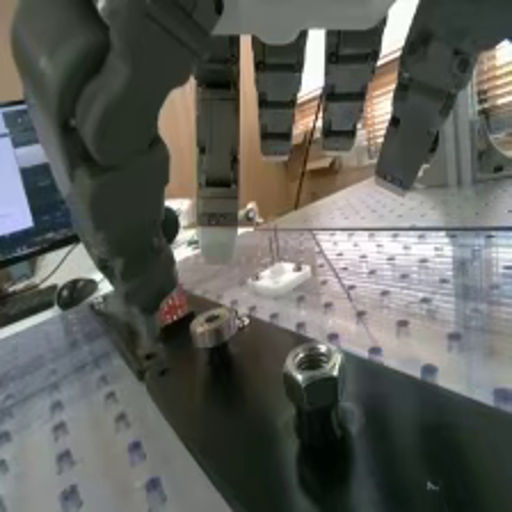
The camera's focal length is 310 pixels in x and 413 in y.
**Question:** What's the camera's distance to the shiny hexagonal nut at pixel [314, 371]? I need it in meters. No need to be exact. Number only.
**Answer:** 0.10

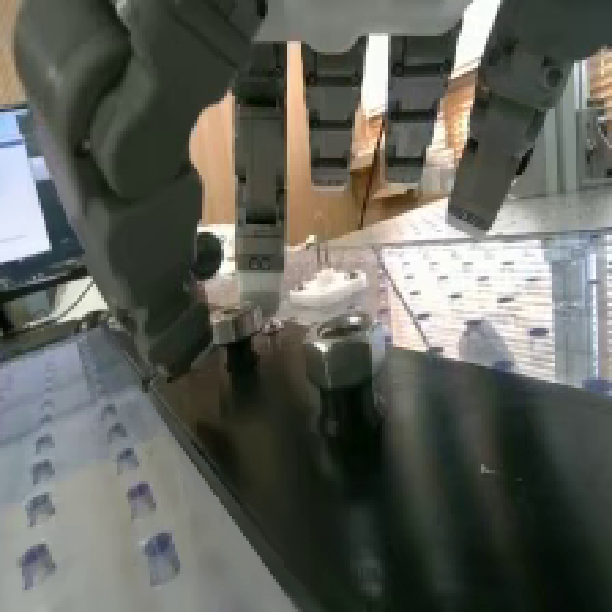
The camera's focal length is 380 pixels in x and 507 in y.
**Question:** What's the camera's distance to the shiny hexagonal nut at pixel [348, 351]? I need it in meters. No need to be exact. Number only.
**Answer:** 0.09

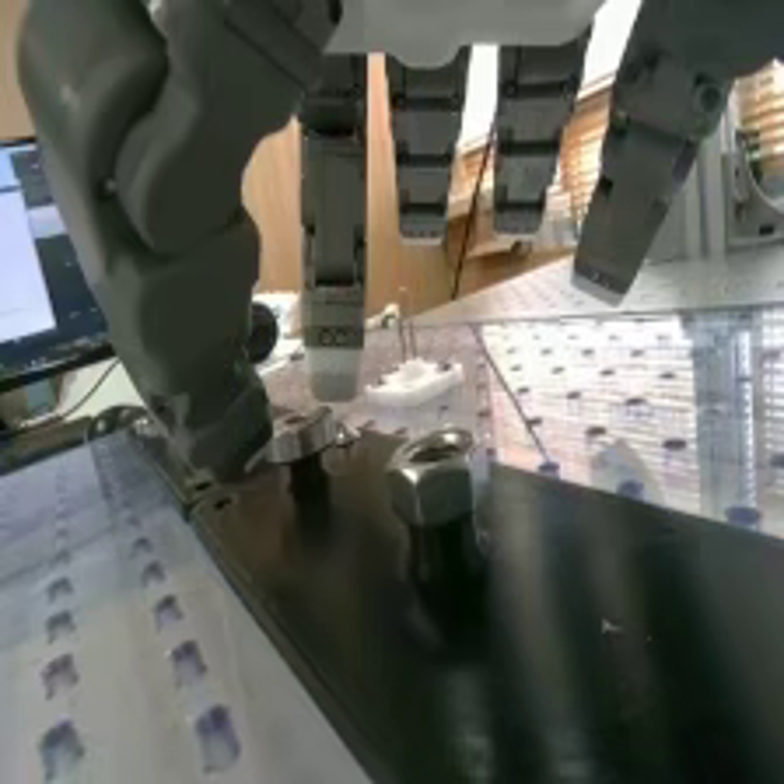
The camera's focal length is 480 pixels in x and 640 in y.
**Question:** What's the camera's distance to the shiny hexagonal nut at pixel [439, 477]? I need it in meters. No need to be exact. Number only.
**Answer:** 0.09

